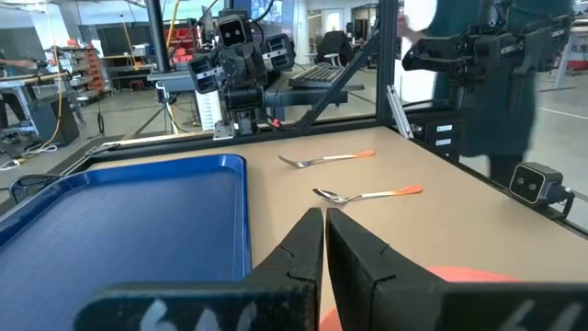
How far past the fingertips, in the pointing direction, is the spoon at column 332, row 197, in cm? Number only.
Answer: 31.7
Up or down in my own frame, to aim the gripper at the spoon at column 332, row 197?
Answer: down
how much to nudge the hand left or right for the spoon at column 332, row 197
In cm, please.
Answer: right 4.2
